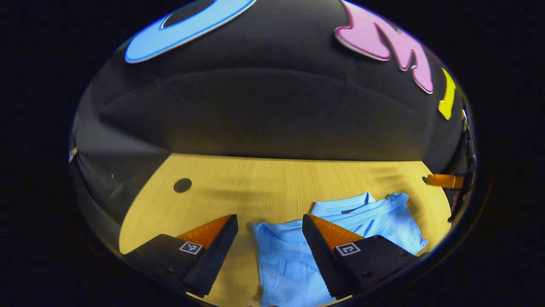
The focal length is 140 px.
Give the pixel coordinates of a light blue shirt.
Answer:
(289,260)

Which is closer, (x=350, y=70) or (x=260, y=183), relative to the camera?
(x=350, y=70)

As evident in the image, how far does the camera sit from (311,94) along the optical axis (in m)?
0.188

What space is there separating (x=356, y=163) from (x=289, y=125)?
9.92 inches

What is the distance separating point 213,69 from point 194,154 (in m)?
0.281

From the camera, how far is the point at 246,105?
0.210 metres

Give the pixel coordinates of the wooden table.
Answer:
[255,183]

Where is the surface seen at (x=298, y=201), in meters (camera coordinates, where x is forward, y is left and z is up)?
(0.252, -0.052, -0.103)

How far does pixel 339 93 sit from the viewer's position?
0.591 feet

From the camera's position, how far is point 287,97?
0.195m

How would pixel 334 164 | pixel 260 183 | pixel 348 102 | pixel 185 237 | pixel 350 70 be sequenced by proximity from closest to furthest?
pixel 185 237
pixel 350 70
pixel 348 102
pixel 260 183
pixel 334 164

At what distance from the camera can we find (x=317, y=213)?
221 mm

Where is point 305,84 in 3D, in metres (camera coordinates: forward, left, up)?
(0.175, -0.051, 0.122)

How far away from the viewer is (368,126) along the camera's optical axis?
0.751ft

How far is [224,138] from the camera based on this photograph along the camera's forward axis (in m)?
0.280

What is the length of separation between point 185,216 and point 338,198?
0.318 m

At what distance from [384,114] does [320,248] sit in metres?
0.289

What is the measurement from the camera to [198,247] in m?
0.062

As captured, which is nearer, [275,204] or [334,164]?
[275,204]
